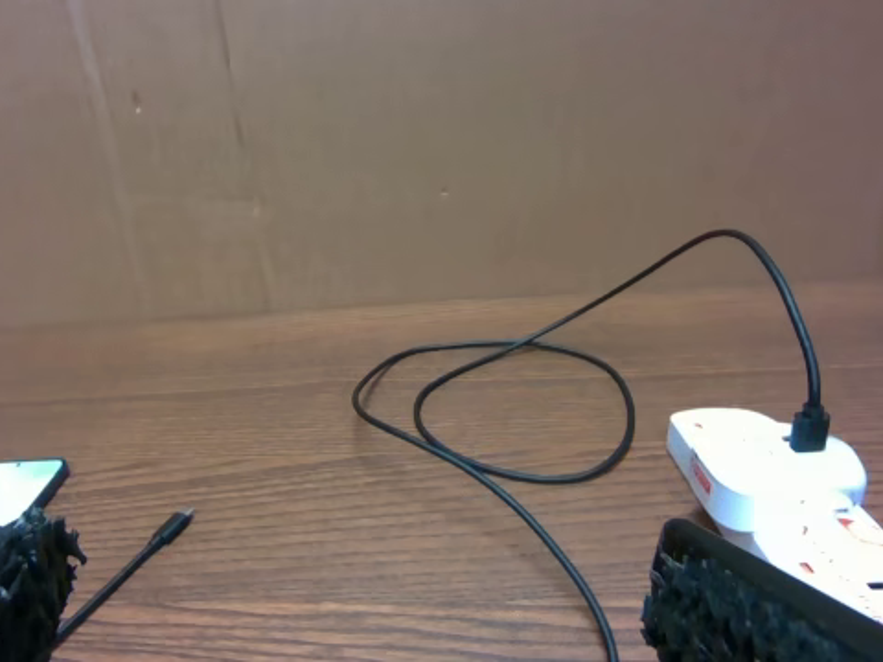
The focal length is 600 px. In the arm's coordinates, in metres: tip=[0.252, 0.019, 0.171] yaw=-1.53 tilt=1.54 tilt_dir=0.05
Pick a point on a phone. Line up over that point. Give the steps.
Phone: at (0, 488)
Where the gripper would land: below the image
Error right in the image ~ -0.271 m
Error up in the image ~ 0.242 m
Image right, in the arm's axes = (cos(yaw), sin(yaw)) = (cos(-1.53), sin(-1.53)) = (0.041, -0.999)
Image up, in the arm's axes = (-sin(yaw), cos(yaw)) = (0.999, 0.041)
Move = error right * image right + error up * image up = -0.271 * (0.041, -0.999) + 0.242 * (0.999, 0.041) = (0.231, 0.281) m
Target = tip + move = (0.252, 0.019) + (0.231, 0.281) = (0.483, 0.300) m
Length of the move = sqrt(0.231**2 + 0.281**2) = 0.364 m
Lined up before moving (within 0.02 m)? 0.364 >= 0.02, so no
